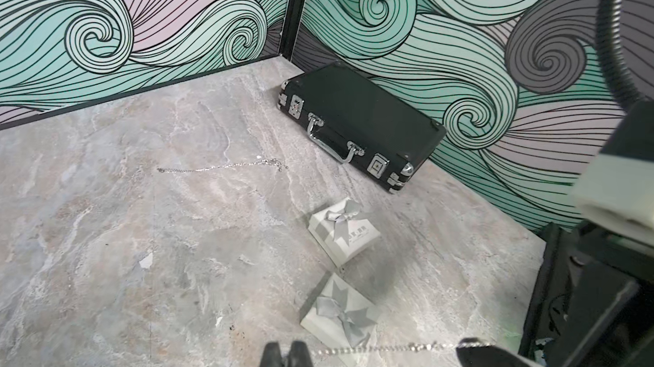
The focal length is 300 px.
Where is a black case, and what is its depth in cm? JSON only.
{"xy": [364, 121], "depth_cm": 55.7}
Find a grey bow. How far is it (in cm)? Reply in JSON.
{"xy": [331, 307], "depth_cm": 35.0}
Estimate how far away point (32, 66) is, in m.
0.460
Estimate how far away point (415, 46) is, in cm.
63.9
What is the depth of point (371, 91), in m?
0.647
